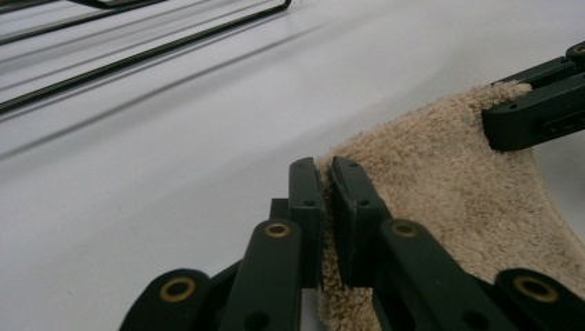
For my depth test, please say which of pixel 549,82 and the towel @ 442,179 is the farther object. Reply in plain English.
Of pixel 549,82 and the towel @ 442,179, the more distant from the viewpoint is pixel 549,82.
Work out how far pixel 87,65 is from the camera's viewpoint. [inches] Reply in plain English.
Seen from the camera, pixel 87,65 lies at a depth of 6.4 in.
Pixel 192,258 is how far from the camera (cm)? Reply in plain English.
The camera is separated from pixel 192,258 by 12.6 cm.
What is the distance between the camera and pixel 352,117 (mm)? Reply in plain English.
In this image, the depth of pixel 352,117 is roughly 178 mm.
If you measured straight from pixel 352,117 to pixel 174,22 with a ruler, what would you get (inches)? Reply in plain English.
The estimated distance from pixel 174,22 to pixel 352,117 is 5.0 in.
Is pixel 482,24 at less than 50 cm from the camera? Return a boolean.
True
